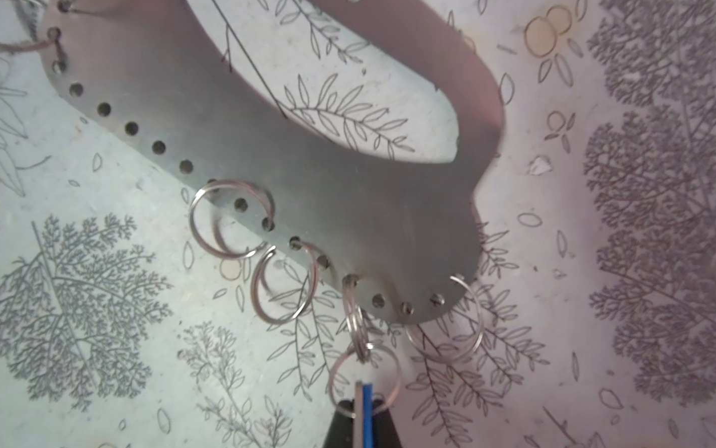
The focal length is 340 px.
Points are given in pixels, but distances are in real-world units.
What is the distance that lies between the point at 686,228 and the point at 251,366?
5.68 inches

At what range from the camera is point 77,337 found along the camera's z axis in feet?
0.364

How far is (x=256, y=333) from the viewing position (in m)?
0.109

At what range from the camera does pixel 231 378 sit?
110 mm

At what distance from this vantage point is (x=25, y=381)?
112 millimetres

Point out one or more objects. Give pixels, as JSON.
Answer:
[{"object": "keyring", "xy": [268, 226]}]

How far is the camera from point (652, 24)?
0.104m

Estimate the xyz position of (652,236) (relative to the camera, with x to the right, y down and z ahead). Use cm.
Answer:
(9.3, 0.4, 10.5)

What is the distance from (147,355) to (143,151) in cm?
6.2

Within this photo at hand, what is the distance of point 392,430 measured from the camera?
8.0 centimetres

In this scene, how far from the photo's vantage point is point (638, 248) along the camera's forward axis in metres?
0.105

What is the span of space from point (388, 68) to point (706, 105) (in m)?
0.100

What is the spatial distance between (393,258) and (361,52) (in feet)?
0.201

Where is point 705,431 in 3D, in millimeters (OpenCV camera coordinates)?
(112, 62, 106)

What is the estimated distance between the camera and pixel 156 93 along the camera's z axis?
0.108m
